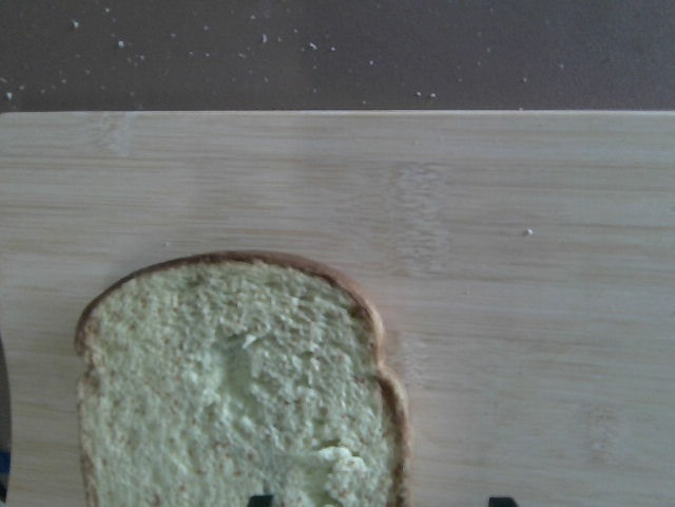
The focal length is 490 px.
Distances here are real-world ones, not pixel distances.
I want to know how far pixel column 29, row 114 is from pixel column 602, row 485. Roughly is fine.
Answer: 10 in
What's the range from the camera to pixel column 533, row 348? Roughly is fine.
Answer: 6 in
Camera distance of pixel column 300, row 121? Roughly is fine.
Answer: 7 in
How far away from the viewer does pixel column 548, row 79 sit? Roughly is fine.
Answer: 7 in
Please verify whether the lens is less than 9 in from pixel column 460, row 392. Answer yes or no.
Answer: Yes
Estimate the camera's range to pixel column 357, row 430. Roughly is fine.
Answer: 6 in
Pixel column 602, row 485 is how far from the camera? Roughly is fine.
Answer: 6 in
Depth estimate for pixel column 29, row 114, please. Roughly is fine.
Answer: 7 in
